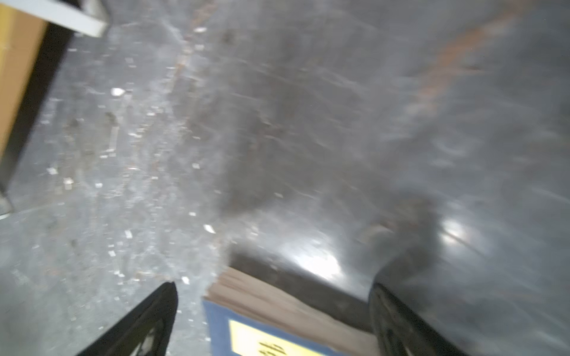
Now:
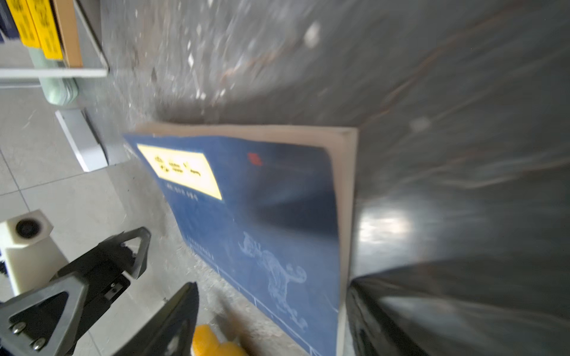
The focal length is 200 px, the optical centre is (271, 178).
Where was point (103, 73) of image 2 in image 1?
[5, 216]
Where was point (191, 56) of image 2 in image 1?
[112, 251]
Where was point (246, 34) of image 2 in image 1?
[152, 261]
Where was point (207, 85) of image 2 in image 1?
[124, 270]
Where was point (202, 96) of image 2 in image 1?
[120, 274]
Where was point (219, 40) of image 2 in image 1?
[134, 255]
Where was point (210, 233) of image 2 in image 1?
out of view
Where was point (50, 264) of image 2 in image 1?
out of view
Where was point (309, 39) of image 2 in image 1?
[184, 280]
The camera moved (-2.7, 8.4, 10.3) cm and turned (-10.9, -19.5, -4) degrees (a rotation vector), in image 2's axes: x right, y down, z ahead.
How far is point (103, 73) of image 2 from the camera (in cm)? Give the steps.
Match in image 1: (5, 216)
Lens distortion: small, but non-square pixels can throw off triangulation
Estimated depth ~ 23.6 cm
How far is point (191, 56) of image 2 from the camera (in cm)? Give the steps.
Match in image 1: (112, 251)
Lens distortion: small, but non-square pixels can throw off triangulation
Estimated depth ~ 12.2 cm
